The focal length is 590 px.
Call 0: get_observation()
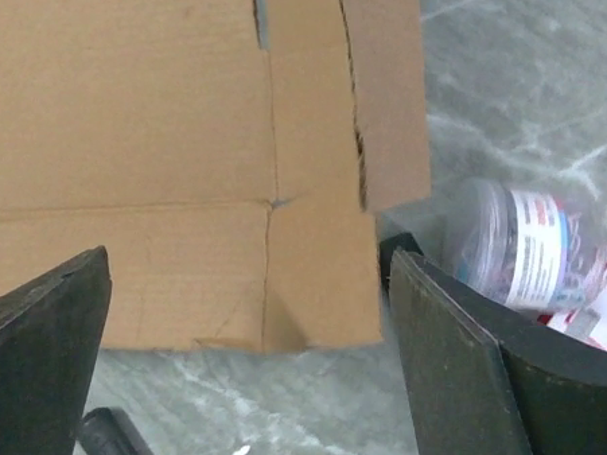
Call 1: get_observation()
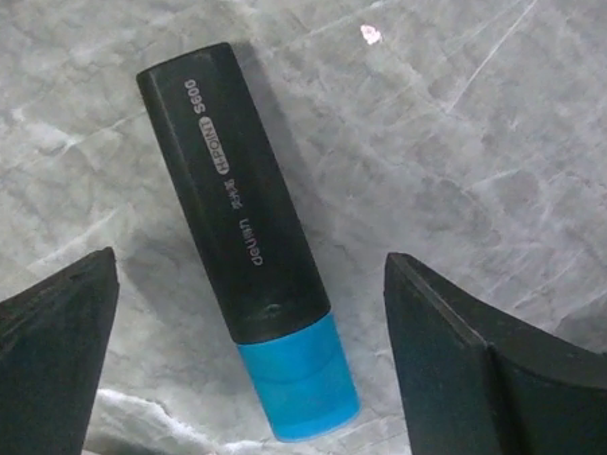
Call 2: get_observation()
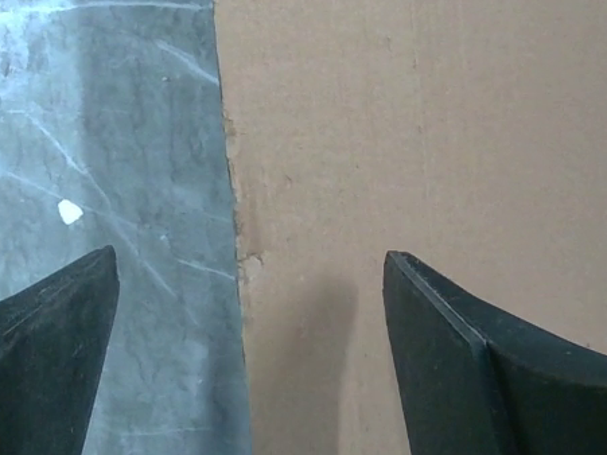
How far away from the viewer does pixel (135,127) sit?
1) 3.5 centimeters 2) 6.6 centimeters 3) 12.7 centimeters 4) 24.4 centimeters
4)
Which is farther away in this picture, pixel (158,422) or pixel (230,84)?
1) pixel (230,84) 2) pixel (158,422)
2)
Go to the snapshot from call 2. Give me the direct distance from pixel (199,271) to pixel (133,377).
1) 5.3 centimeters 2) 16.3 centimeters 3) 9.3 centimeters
1)
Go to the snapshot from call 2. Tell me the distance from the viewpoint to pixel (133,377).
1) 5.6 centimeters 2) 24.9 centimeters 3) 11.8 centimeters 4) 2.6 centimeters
2)
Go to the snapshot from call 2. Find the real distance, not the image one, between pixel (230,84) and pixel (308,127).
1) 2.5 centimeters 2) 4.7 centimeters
1)
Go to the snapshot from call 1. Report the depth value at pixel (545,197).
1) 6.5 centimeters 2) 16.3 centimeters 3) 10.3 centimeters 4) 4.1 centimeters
2)
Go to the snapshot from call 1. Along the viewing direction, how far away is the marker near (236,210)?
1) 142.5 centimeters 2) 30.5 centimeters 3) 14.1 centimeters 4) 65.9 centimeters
3)
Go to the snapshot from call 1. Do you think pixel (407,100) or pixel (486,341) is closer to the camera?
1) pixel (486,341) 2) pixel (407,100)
1)
